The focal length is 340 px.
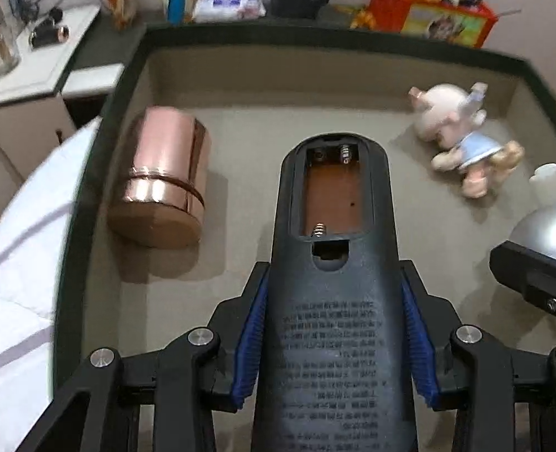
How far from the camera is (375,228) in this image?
110 mm

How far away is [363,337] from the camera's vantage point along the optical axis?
0.09 meters

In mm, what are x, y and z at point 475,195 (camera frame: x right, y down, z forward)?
(118, -16, 181)

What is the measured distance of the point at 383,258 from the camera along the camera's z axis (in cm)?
10.4

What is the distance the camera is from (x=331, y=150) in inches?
5.27

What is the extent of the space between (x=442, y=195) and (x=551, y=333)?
113mm

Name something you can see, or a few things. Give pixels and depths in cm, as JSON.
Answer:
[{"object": "dark-rimmed tray", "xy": [283, 30], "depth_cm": 18.1}, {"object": "black remote control", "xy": [333, 317], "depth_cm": 9.6}, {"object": "red toy box", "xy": [427, 8], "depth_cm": 67.1}, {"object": "tissue pack", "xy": [228, 7], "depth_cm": 77.4}, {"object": "blue dress", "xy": [461, 139], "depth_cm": 18.1}, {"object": "pink metal tin", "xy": [161, 178], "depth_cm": 13.7}]

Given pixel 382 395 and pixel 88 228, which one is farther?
pixel 88 228

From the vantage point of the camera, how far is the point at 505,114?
0.22 metres

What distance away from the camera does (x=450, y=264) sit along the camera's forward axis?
0.17 meters

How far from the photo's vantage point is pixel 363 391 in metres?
0.08

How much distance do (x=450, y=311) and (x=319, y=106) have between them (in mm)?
170

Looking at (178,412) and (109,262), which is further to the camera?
(109,262)

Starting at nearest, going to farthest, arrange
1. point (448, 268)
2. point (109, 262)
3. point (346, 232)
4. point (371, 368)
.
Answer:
point (371, 368) < point (346, 232) < point (109, 262) < point (448, 268)

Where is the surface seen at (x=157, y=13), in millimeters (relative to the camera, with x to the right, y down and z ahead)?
(-370, -582, 798)

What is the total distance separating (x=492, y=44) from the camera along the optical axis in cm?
100.7

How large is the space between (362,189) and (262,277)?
47mm

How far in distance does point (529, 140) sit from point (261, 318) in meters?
0.24
